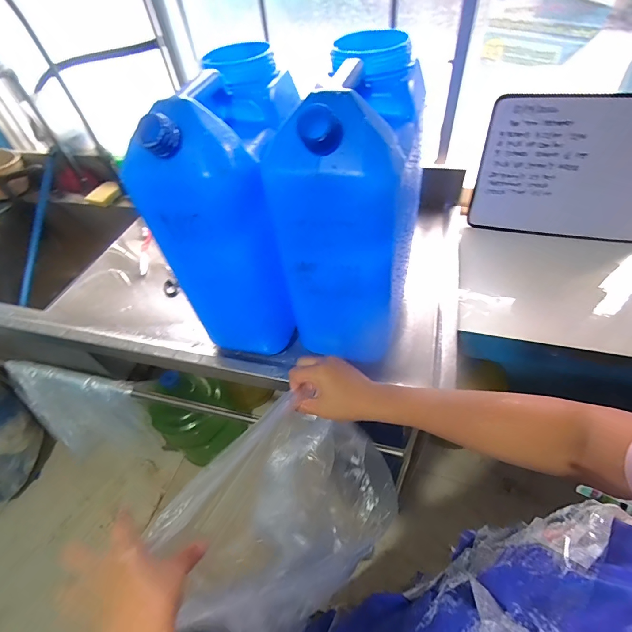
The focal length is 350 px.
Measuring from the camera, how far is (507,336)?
27.22 inches

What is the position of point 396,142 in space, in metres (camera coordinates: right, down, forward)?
(0.089, -0.192, 0.390)

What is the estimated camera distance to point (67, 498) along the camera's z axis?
1480mm

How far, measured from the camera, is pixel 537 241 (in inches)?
34.38

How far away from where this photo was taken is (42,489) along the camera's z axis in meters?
1.445

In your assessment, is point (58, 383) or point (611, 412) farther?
point (58, 383)

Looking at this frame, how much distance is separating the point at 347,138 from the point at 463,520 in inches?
51.78

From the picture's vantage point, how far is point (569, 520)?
0.869ft

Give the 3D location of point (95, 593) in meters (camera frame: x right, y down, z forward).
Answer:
(-0.181, 0.227, 0.288)

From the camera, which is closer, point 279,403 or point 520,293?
point 279,403

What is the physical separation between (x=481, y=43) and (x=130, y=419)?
1302 millimetres

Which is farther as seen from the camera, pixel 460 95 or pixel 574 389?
pixel 460 95

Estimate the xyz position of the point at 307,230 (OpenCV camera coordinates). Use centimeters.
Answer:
(-1.0, -10.5, 43.1)

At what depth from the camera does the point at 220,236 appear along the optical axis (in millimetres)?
460

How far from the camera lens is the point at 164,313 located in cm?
77.8

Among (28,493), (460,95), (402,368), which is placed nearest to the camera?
(402,368)

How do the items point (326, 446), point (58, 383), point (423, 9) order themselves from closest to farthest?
point (326, 446), point (423, 9), point (58, 383)

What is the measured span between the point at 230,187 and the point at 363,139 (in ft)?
0.528

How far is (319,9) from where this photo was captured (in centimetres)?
76.2

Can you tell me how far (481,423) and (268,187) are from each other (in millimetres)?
363

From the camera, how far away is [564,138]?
0.754 meters

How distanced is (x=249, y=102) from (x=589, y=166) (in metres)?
0.739

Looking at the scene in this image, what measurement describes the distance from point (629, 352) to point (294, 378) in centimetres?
62.6
